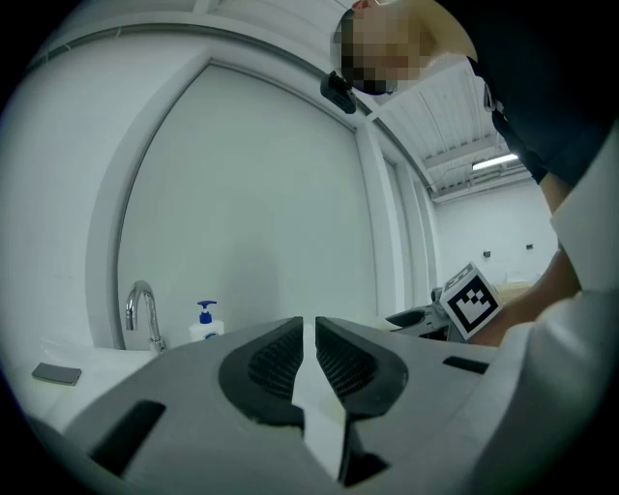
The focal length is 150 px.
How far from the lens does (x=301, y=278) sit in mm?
740

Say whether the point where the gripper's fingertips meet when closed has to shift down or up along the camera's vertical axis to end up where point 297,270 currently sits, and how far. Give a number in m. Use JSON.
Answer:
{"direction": "down", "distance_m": 0.064}

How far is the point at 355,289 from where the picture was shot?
0.990 m

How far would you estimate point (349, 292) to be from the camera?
0.948 metres

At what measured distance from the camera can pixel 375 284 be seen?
116.2 centimetres

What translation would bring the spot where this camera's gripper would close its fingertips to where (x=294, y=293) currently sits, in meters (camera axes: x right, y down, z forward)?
(-0.086, 0.177, 0.592)

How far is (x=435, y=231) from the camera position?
2699 mm

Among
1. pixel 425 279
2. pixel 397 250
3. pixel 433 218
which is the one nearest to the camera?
pixel 397 250

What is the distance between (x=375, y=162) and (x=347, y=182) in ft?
1.456

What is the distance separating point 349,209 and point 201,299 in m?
1.074

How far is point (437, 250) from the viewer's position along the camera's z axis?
243.8 cm

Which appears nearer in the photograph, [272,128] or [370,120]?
[272,128]

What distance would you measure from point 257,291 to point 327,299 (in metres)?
0.412

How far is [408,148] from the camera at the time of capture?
1809 millimetres

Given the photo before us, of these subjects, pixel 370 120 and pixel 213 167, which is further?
pixel 370 120

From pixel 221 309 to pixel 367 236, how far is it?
3.702ft

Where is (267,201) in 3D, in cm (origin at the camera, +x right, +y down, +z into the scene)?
(-21.4, -22.8, 69.4)

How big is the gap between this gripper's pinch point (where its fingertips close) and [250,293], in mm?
554

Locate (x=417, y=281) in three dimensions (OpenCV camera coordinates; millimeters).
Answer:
(1477, 479, 1723)

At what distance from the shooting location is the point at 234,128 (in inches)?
24.52

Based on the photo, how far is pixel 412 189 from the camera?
6.147ft

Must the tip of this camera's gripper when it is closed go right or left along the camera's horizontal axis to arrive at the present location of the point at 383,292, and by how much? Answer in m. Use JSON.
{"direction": "right", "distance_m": 0.607}

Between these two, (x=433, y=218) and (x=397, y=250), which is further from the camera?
(x=433, y=218)

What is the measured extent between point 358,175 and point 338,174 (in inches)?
13.12

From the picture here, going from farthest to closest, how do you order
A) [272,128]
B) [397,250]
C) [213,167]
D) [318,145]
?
1. [397,250]
2. [318,145]
3. [272,128]
4. [213,167]

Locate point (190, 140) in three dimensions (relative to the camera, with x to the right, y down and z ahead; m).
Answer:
(-0.573, -0.509, 0.481)

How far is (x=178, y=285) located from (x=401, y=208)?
96.61 inches
